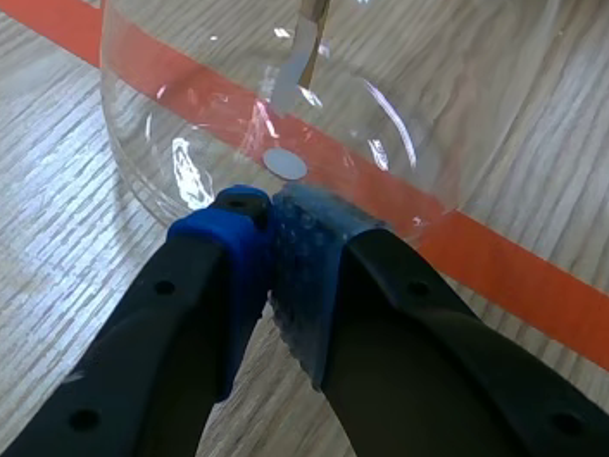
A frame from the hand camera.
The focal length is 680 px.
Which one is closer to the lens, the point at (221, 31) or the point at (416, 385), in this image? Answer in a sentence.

The point at (416, 385) is closest.

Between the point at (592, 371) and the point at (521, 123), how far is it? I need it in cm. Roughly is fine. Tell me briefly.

Estimated: 8 cm.

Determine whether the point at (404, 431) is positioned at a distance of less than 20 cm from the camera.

Yes.

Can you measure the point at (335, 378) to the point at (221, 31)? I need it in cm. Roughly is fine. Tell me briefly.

About 13 cm, straight-line.

